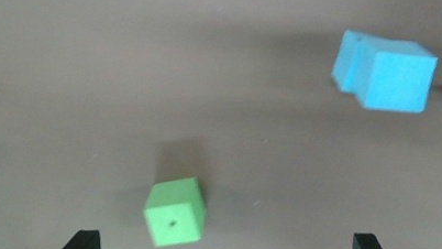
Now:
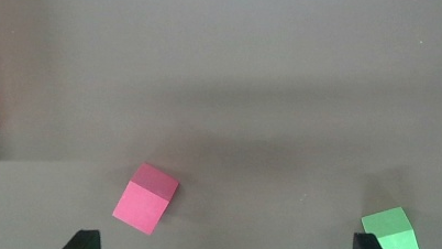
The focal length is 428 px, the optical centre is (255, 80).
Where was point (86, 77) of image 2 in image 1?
out of view
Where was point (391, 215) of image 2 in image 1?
[181, 185]
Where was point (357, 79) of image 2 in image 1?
[150, 41]
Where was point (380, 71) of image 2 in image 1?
[175, 34]
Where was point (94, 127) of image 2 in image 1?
out of view
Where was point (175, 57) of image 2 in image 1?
out of view
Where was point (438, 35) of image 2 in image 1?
[238, 4]
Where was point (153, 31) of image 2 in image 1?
out of view
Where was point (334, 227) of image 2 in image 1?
[126, 191]
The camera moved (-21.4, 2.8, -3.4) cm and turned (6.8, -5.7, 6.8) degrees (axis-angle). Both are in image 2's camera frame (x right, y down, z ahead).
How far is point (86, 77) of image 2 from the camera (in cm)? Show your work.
Same point in image 1: out of view, so can't triangulate
Depth by eye ~ 58.6 cm
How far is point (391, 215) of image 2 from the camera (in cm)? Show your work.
Same point in image 1: (181, 185)
Lens distortion: small
Corrected for the turn = (181, 185) rotated by (-6.8, 5.7, -6.8) degrees = (239, 245)
Shift in x = 239 - 391 = -152 px
Pixels from centre = 239 - 255 = -16 px
Depth = (focal length * move right - pixels from centre * move ahead) / shift = (428 * (-21.4) - (-16) * (-3.4)) / (-152) = (-9159.2 - 54.4) / (-152) = -9213.6 / (-152) = 60.6 cm
